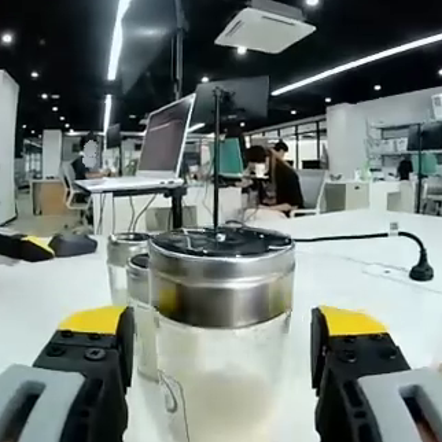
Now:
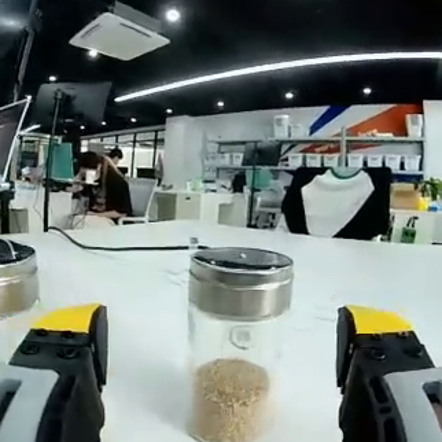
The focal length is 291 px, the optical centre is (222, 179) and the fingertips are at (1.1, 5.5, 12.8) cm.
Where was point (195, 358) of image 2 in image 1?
[438, 354]
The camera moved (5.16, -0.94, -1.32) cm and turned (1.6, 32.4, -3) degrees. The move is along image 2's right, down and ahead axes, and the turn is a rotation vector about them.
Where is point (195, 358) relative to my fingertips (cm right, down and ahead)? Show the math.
Same point in image 1: (438, 354)
Lens distortion: too large to triangulate
Depth ≈ 13.3 cm
Right of the camera ≈ -1.4 cm
Down from the camera ≈ 9.6 cm
Offset = (right, down, depth) − fingertips = (-1.4, 9.6, 13.3) − (1.1, 5.5, 12.8) = (-2.5, 4.1, 0.5) cm
If I closed now, would that point be between the fingertips? no
